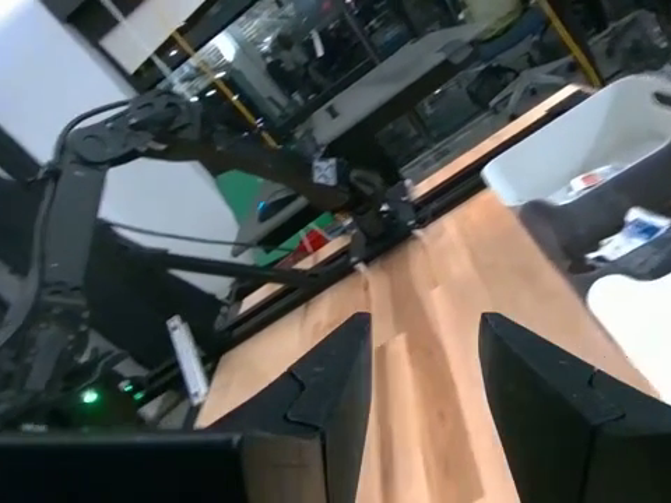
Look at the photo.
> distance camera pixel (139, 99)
51.9 cm
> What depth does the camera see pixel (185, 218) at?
358.7 cm
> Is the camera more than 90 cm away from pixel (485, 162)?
no
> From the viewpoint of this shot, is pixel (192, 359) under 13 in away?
no
